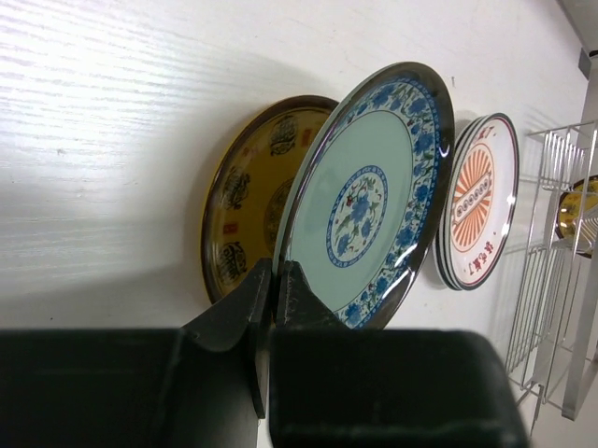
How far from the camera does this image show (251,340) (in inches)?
3.26

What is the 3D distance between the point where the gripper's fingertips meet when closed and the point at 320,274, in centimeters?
3.2

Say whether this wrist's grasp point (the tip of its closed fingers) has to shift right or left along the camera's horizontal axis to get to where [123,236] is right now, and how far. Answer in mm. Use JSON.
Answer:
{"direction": "left", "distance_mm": 69}

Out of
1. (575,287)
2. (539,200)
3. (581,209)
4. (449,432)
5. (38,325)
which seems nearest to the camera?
(449,432)

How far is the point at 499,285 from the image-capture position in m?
0.541

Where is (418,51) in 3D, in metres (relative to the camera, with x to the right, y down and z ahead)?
(0.101, -0.141, 0.292)

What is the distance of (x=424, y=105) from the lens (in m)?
0.179

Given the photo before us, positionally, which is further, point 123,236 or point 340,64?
point 340,64

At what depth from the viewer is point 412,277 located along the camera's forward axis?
23.1 centimetres

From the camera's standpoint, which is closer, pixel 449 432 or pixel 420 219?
pixel 449 432

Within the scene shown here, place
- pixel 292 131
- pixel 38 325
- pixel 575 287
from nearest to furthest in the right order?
pixel 38 325 → pixel 292 131 → pixel 575 287

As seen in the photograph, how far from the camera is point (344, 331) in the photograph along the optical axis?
3.5cm

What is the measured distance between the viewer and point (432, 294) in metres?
0.387

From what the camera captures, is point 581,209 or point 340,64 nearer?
point 340,64

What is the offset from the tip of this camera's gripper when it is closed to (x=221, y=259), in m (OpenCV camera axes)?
(-0.031, 0.000, 0.040)

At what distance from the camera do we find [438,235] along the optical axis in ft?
1.065

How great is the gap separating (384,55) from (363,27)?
0.097 ft

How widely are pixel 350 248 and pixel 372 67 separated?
143 millimetres

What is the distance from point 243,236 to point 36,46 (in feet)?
0.388

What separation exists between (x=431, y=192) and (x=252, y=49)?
0.130 metres

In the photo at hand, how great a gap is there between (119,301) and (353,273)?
0.385ft

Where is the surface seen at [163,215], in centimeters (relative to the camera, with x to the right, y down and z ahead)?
(-6.0, -0.6, 17.1)

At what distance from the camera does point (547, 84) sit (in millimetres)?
534

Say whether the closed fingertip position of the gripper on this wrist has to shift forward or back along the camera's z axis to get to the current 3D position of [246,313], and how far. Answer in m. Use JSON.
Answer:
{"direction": "back", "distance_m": 0.058}

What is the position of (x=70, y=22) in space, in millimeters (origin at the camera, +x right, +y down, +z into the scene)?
(-82, -76, 134)

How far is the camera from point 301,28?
0.207 metres

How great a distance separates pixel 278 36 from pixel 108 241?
137 mm
